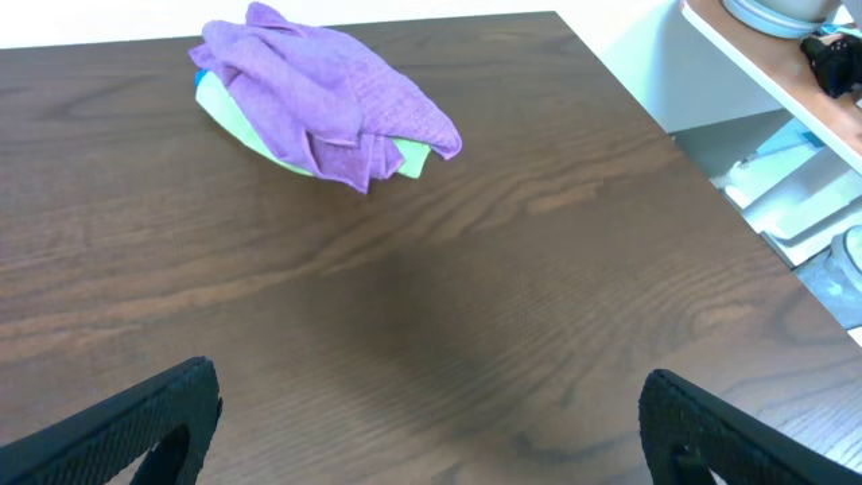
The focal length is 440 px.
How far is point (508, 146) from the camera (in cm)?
51.6
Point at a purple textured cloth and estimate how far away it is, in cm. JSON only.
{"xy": [321, 94], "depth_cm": 36.9}
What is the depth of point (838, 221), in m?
1.591
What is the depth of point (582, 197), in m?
0.494
